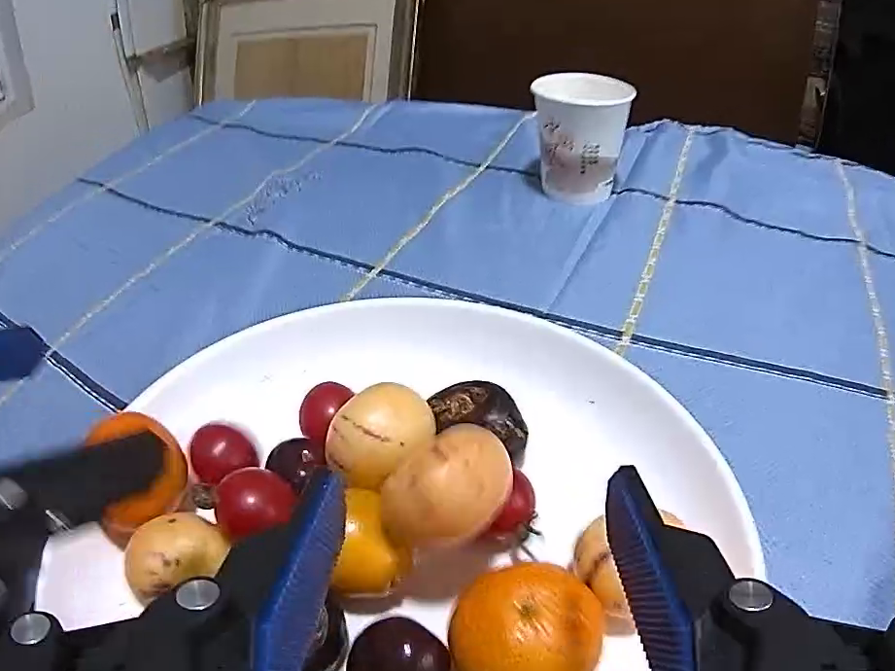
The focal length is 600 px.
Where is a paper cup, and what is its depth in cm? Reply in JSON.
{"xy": [584, 111], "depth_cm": 37.5}
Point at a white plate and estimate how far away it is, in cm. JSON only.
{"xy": [573, 444], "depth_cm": 24.2}
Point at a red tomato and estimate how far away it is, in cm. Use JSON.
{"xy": [256, 501], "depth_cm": 17.9}
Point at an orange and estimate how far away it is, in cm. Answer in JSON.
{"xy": [525, 633], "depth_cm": 15.1}
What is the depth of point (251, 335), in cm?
25.8
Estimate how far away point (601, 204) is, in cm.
42.7
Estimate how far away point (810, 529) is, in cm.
21.5
